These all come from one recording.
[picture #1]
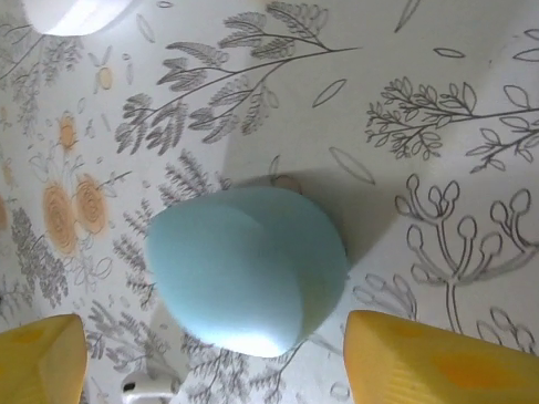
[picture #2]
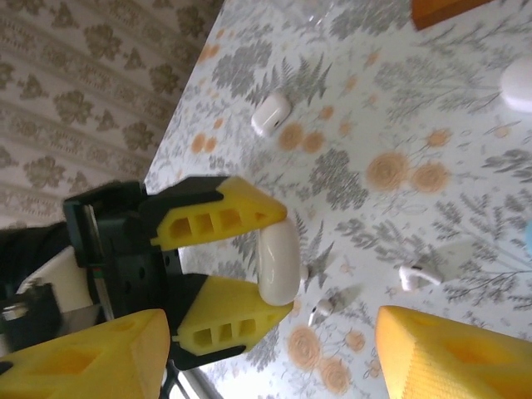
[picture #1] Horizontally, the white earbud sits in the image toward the left.
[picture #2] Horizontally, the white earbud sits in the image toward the right.
